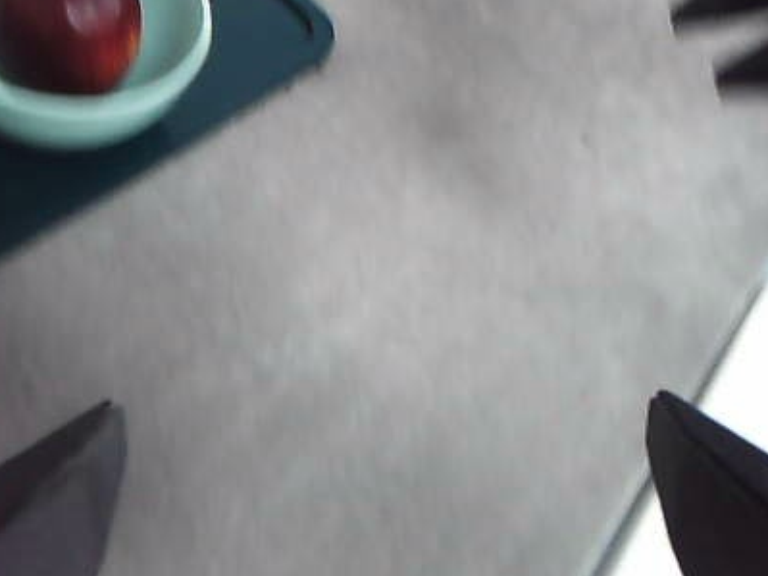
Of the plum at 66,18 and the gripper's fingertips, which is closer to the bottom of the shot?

the gripper's fingertips

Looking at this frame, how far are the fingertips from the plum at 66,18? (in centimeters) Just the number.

28.4

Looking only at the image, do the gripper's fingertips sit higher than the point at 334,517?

yes

